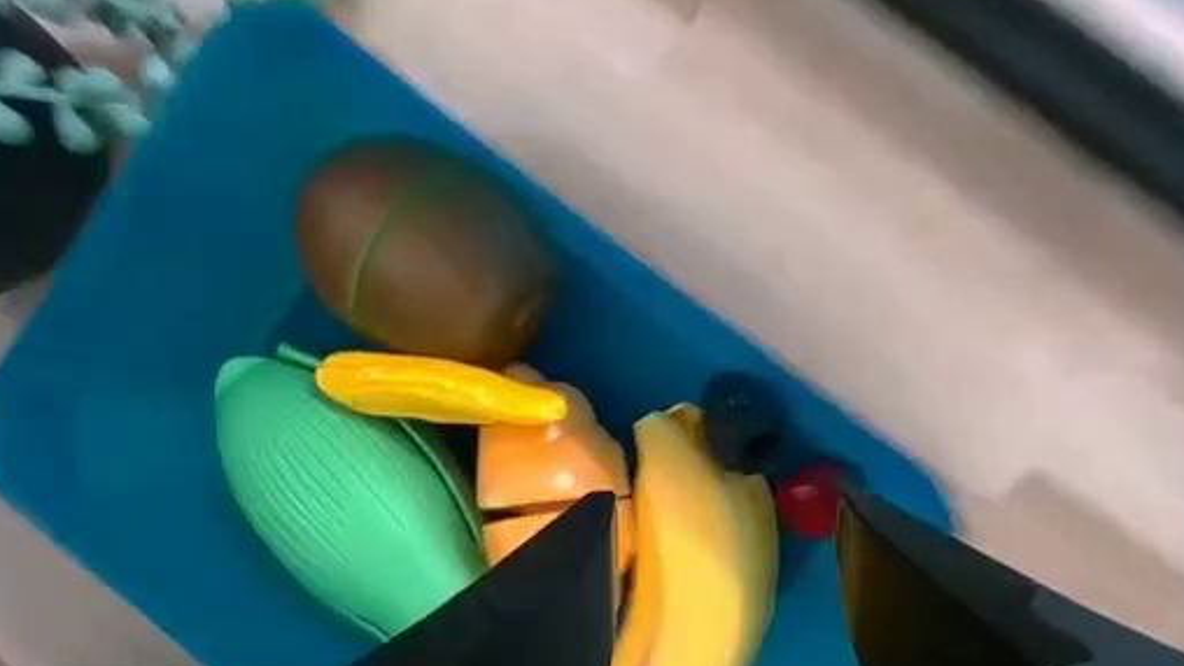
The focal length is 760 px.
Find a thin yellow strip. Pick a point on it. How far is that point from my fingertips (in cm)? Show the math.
Where the fingertips would meet: pixel (739, 521), depth ≈ 10.9 cm
Thin yellow strip: pixel (439, 390), depth ≈ 17.6 cm
Ahead = object depth − fingertip depth = 17.6 − 10.9 = 6.7 cm
Right of the fingertips ≈ -6.3 cm
Down from the fingertips ≈ -1.9 cm
Distance = √(ahead² + right² + down²) = √(6.7² + (-6.3)² + (-1.9)²) = 9.4 cm
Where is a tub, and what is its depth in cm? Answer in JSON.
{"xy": [115, 371], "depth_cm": 18.5}
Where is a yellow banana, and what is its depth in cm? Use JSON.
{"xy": [700, 590], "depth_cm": 18.3}
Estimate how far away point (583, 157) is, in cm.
21.2
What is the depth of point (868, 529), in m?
0.091
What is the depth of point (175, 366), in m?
0.197
